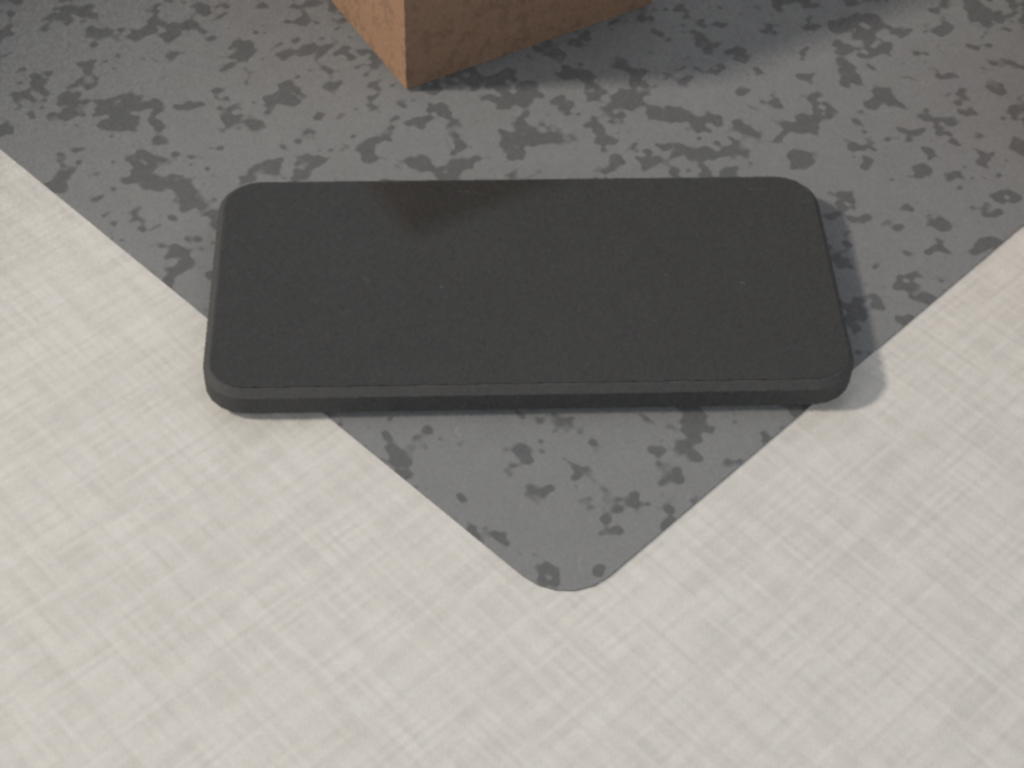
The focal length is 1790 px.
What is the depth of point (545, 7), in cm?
48.8
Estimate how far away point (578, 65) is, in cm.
49.1
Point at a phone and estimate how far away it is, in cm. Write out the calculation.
Location: (523, 296)
Edges: (210, 298), (837, 288)
Apparent size = √((837 - 210)² + (298 - 288)²) = 627 px
Actual size ≈ 14.8 cm
Distance = focal length · actual size / apparent size = 1790 · 14.8 / 627 = 42.3 cm
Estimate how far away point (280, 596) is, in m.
0.37
